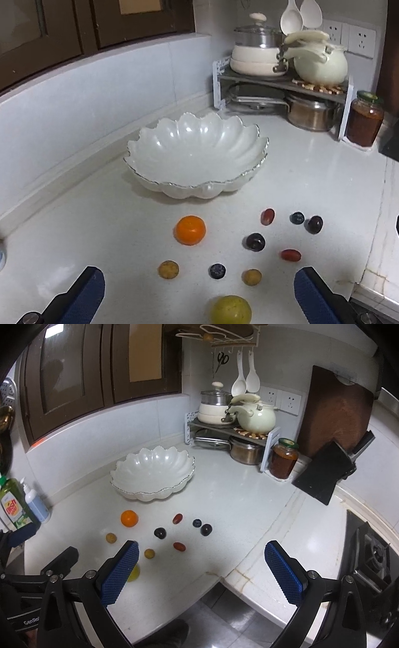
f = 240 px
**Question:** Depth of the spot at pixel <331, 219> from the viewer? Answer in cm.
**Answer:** 36.6 cm

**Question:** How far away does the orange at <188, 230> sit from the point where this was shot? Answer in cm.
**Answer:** 33.4 cm

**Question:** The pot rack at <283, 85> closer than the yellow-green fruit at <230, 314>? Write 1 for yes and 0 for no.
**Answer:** 0

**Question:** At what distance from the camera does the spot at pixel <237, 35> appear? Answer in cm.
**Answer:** 62.7 cm

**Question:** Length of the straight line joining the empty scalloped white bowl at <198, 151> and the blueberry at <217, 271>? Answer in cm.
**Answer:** 31.1 cm

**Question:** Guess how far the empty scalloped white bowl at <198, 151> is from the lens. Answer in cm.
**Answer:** 55.3 cm

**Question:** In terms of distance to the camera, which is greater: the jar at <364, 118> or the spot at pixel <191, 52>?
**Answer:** the spot at pixel <191, 52>

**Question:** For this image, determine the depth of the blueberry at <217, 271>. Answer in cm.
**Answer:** 29.3 cm

